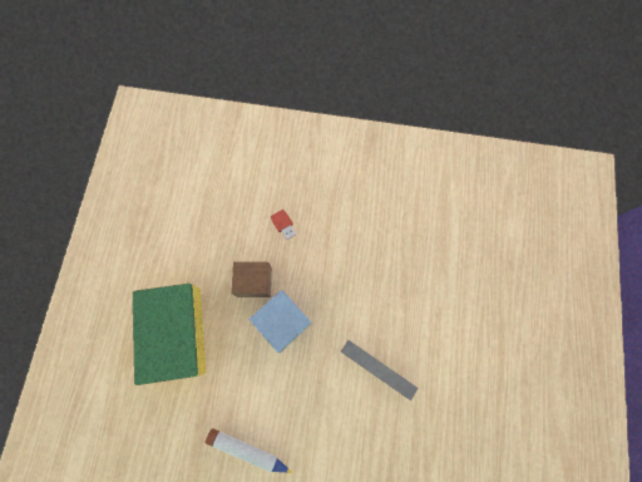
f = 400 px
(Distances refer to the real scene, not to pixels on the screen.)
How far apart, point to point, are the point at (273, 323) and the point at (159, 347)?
0.11 meters
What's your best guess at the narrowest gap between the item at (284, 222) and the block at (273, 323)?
0.06 meters
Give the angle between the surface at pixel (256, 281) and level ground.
0°
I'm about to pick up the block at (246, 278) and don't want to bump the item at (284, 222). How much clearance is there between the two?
0.03 meters
